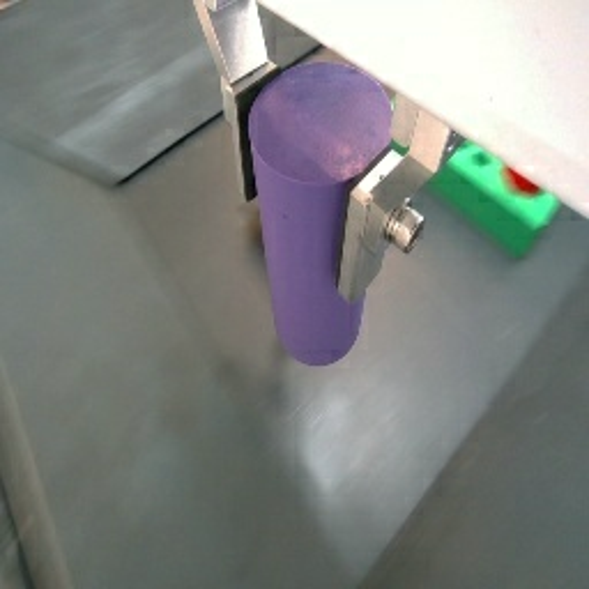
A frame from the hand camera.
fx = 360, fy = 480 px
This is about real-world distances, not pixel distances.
Let me check the distance from pixel (353, 314) to pixel (576, 429).
Close to 27 centimeters.
In terms of distance from the camera, does pixel (178, 208) exceed pixel (576, 429)?
Yes.
Which one is more distant from the lens: pixel (56, 51) or pixel (493, 459)?
Farther: pixel (56, 51)
Depth to pixel (44, 408), please.
27 centimeters, roughly.
How far off is pixel (44, 408) from pixel (178, 208)?
I'd say 29 centimeters.
What depth does the camera see pixel (353, 314) at?
Approximately 17 centimeters.
